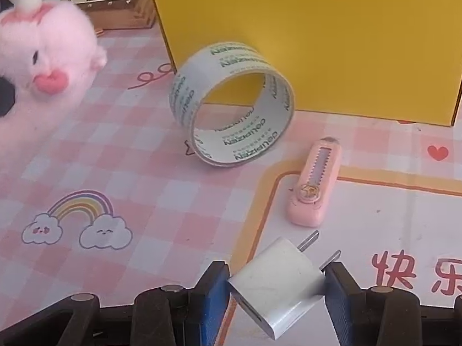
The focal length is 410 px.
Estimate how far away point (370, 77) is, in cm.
30.1
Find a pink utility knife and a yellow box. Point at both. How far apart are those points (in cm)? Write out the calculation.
Pink utility knife: pixel (314, 182), depth: about 27.8 cm
Yellow box: pixel (316, 44), depth: about 29.0 cm
Gap in the image plane: about 10.0 cm
Depth gap = 29.0 - 27.8 = 1.2 cm
Straight-line distance = sqrt(gap in the image plane^2 + depth gap^2) = sqrt(10.0^2 + 1.2^2) = 10.1 cm
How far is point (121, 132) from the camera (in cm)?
35.8
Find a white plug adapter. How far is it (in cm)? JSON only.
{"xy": [280, 286], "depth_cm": 12.7}
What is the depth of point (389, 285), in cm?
23.7
